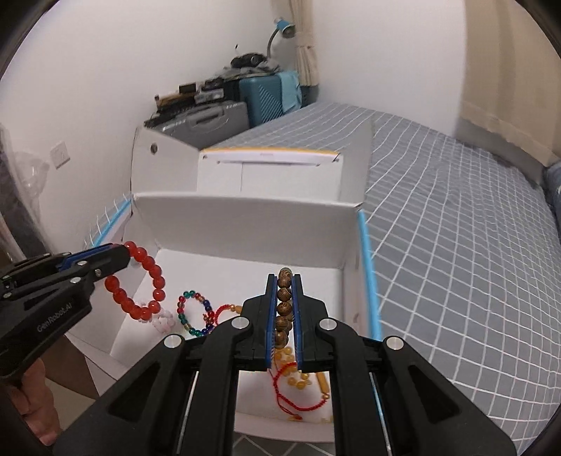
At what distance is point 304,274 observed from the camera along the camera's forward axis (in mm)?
312

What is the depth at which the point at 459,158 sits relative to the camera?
2.178ft

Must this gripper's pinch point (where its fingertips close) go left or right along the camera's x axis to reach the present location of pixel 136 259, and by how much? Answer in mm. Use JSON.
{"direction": "left", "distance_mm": 127}

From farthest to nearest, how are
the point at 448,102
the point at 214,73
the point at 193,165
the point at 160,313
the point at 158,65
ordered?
the point at 214,73, the point at 448,102, the point at 158,65, the point at 193,165, the point at 160,313

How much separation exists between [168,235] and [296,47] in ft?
3.900

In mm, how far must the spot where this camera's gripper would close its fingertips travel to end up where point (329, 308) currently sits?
167

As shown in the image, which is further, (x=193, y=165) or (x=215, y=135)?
(x=215, y=135)

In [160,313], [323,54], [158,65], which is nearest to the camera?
[160,313]

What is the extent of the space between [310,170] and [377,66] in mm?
902

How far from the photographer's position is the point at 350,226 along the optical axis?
25.6 cm

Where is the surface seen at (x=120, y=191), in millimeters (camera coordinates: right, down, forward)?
(-780, -172, 784)

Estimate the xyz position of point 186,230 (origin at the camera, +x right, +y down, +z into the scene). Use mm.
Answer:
(-154, 4, 305)

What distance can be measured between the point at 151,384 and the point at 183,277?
29.1 centimetres

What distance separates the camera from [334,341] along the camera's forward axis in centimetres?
6.5

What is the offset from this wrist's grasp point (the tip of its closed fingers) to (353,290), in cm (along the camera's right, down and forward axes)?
(7.2, 3.2, 9.3)

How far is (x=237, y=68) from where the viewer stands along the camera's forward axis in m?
0.848

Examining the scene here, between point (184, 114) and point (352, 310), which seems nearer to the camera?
point (352, 310)

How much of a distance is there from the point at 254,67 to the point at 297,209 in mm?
1033

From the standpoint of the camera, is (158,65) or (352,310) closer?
(352,310)

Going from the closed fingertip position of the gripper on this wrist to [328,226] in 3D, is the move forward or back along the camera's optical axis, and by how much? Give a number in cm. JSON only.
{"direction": "forward", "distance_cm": 13.3}

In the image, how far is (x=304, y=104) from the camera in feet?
3.816

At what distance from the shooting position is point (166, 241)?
1.086 ft

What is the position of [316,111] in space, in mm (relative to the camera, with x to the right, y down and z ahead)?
(156, -604, 999)

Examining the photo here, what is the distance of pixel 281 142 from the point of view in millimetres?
760

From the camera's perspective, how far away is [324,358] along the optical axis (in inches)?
2.37

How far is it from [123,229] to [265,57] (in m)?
1.118

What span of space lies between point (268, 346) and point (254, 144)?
0.776 metres
